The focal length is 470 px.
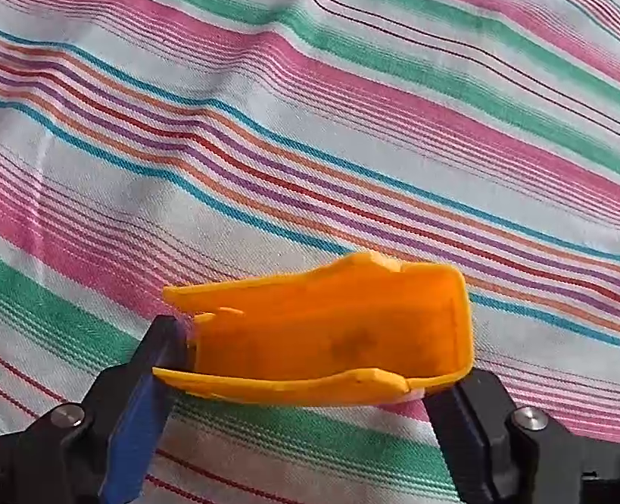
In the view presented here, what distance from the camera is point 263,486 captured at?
4.26 inches

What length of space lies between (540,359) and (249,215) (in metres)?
0.101

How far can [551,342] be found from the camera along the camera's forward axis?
5.25 inches

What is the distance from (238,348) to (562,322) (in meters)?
0.105

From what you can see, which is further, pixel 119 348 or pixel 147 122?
pixel 147 122

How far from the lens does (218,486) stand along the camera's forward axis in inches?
4.19

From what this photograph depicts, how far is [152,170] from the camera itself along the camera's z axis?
0.135 metres

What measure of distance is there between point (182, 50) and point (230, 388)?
12.5 centimetres

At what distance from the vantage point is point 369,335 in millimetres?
94

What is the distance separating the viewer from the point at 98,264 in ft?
0.400

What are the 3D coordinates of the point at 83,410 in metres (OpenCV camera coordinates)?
(-0.043, 0.032, 0.079)

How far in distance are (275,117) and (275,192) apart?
28mm

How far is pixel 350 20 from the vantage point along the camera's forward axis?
0.173 m

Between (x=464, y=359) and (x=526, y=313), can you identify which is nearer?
(x=464, y=359)

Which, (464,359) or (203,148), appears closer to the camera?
(464,359)

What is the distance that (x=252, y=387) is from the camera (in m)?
0.085

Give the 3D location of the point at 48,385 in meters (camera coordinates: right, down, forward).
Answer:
(-0.069, 0.038, 0.107)

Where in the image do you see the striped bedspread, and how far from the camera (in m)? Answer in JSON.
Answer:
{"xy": [309, 67], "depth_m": 0.160}
